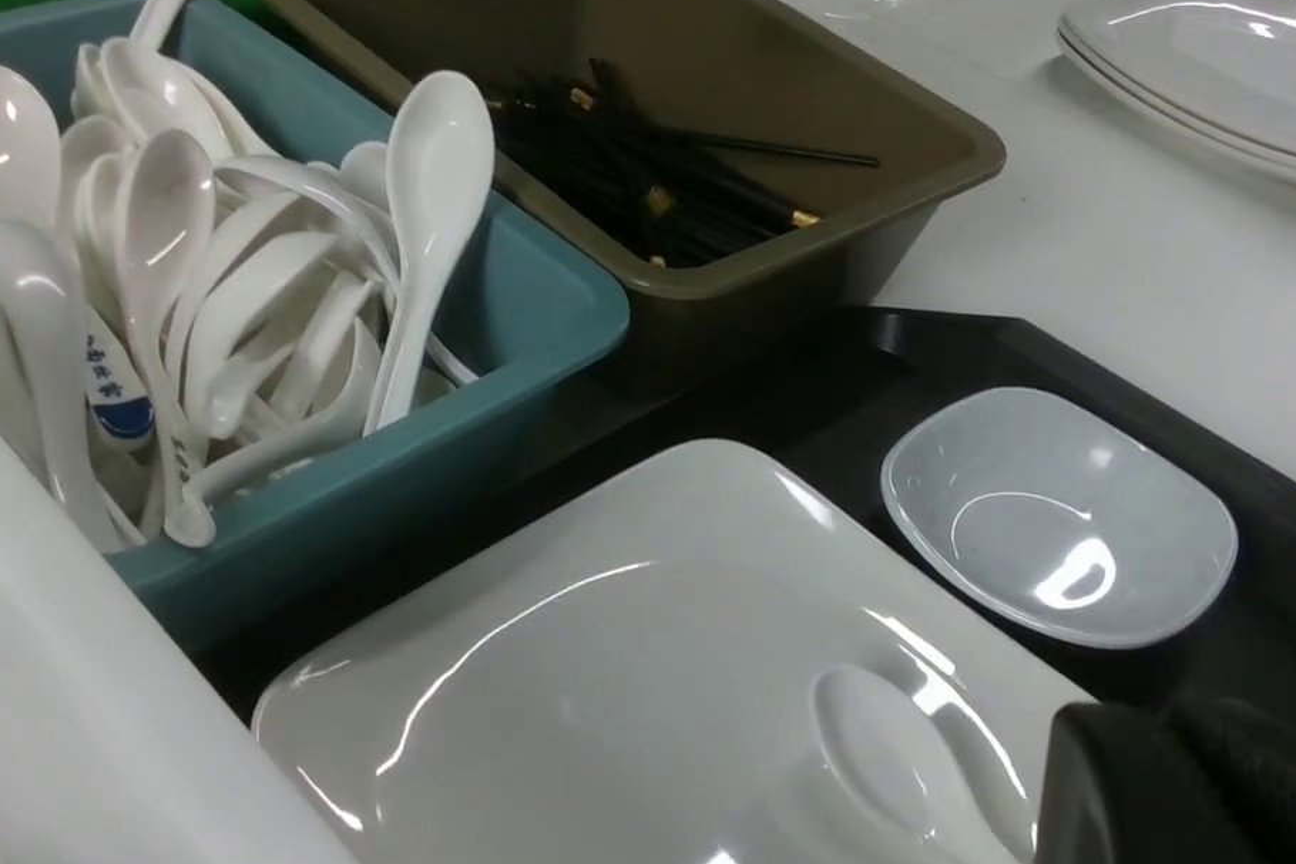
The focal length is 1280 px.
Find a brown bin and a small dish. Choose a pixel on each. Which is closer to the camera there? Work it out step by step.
Brown bin: at (405, 10), depth ~ 64.6 cm
Small dish: at (1070, 530), depth ~ 51.7 cm
Comparison: 51.7 < 64.6
Closer: small dish
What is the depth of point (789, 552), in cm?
48.2
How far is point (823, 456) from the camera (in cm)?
55.7
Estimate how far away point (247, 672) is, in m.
0.42
